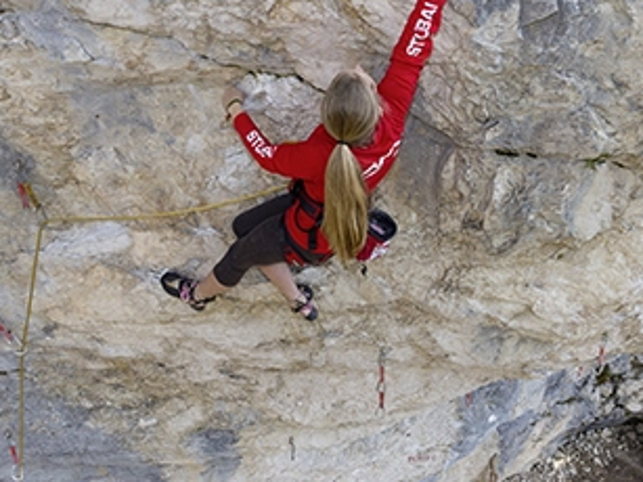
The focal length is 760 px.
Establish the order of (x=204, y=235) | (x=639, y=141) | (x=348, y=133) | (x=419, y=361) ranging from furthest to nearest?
(x=419, y=361)
(x=204, y=235)
(x=639, y=141)
(x=348, y=133)

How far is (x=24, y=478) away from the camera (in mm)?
5003

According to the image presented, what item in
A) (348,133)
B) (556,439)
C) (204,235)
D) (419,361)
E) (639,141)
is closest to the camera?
(348,133)

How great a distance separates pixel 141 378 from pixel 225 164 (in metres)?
1.66

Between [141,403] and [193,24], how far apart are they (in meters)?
2.57

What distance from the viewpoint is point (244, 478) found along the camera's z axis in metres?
5.59

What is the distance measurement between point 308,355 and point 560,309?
146 centimetres

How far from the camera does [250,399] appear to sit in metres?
4.84

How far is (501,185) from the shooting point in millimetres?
3238

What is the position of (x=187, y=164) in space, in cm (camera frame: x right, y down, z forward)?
(-60, -35, 347)

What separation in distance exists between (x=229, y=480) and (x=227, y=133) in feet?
10.1

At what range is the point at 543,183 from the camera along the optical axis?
3268 mm

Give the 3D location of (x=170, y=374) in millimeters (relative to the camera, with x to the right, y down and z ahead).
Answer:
(-866, 770, 4502)

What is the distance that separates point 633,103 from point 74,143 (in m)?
2.38

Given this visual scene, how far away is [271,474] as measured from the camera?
5.66 metres

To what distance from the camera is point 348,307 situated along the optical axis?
413cm

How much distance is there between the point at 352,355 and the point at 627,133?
6.99 ft

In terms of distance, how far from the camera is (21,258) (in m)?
3.78

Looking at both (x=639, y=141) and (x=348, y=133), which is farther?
(x=639, y=141)

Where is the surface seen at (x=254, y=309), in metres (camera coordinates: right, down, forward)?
(-0.35, 0.36, 4.10)

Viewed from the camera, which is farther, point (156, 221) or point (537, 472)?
point (537, 472)

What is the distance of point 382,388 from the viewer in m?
4.95

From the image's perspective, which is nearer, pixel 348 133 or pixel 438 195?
pixel 348 133
